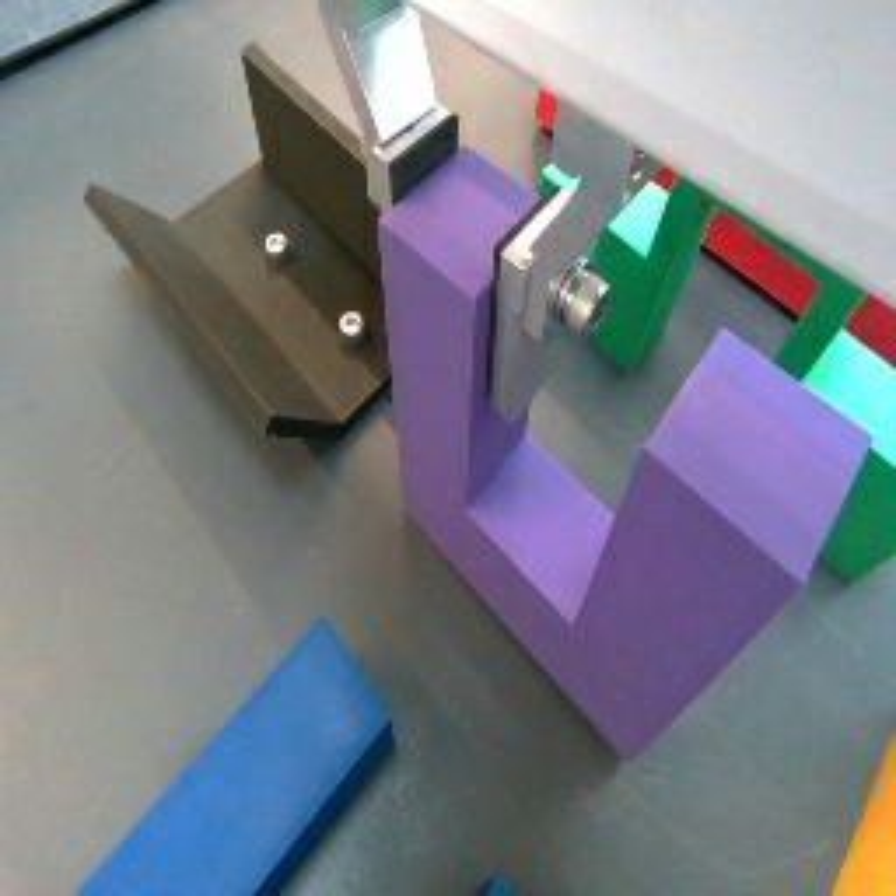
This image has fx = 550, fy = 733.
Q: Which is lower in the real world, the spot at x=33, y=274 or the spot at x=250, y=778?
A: spot at x=33, y=274
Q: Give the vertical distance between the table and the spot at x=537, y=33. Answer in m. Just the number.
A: 0.147
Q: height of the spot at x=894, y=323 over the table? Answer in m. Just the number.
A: 0.022
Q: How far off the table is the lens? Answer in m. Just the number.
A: 0.184
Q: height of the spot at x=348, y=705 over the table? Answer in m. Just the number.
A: 0.030
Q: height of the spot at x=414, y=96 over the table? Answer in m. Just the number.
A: 0.109
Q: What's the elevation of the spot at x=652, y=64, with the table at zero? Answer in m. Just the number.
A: 0.152
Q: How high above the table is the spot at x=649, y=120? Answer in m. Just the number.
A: 0.148
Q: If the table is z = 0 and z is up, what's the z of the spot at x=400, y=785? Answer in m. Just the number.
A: 0.000
